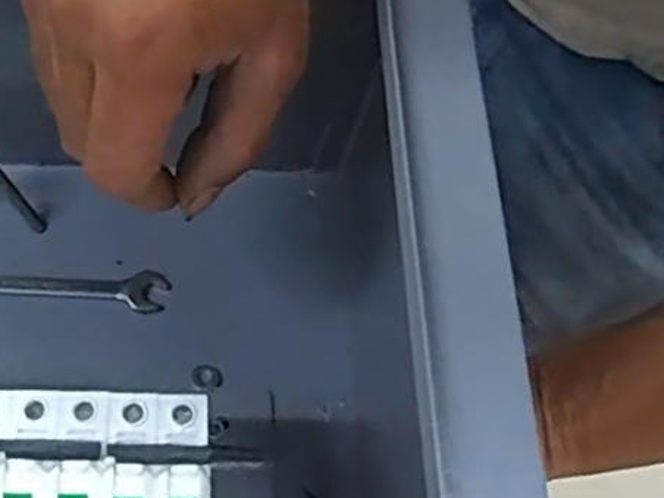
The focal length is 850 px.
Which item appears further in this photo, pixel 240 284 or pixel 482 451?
pixel 240 284

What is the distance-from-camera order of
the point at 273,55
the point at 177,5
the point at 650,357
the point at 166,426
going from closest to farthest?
1. the point at 177,5
2. the point at 273,55
3. the point at 166,426
4. the point at 650,357

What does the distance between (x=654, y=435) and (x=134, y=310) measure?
0.27 metres

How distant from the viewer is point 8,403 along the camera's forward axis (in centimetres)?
29.8

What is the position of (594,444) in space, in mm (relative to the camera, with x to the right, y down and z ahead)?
(128, 97, 458)

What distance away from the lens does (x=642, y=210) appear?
49.2 centimetres

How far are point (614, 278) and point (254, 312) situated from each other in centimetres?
19.9

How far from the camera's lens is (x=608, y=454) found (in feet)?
1.51

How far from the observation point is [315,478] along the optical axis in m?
0.46

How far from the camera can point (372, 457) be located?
1.527 feet

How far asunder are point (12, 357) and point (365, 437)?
0.20 metres

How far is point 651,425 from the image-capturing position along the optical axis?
17.27 inches

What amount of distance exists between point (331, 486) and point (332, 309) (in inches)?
3.69

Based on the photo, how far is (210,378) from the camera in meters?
0.46

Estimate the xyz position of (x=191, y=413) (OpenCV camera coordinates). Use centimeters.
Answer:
(-5.1, 6.0, 31.0)

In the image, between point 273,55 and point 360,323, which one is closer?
point 273,55

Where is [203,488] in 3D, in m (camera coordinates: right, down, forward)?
(-0.043, 0.079, 0.281)

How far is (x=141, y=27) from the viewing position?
223 millimetres

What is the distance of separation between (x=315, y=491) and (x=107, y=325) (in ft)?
0.47

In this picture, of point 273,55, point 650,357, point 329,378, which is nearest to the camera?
point 273,55

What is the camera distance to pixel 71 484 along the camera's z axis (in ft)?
0.90

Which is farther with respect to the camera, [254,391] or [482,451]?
[254,391]
